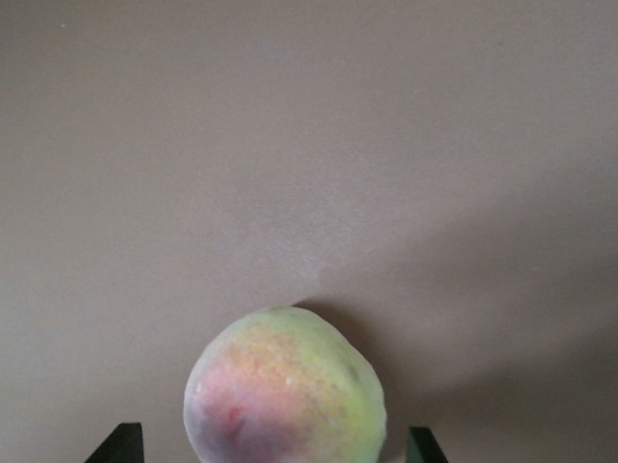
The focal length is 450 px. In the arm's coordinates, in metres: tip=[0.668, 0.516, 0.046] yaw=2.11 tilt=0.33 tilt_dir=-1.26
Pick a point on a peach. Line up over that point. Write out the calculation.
Peach: pixel (285, 407)
Spot straight below the gripper: (278, 436)
Offset right in the image ~ 0.010 m
Offset up in the image ~ 0.016 m
Image right, in the arm's axes = (cos(yaw), sin(yaw)) = (cos(2.11), sin(2.11)) = (-0.513, 0.858)
Image up, in the arm's axes = (-sin(yaw), cos(yaw)) = (-0.858, -0.513)
Move = offset right * image right + offset up * image up = 0.010 * (-0.513, 0.858) + 0.016 * (-0.858, -0.513) = (-0.019, 0.000) m
New position = tip + move = (0.668, 0.516) + (-0.019, 0.000) = (0.649, 0.516) m
Length of the move = sqrt((-0.019)**2 + 0.000**2) = 0.019 m
Lined up already (within 0.02 m)? 0.019 < 0.02, so yes
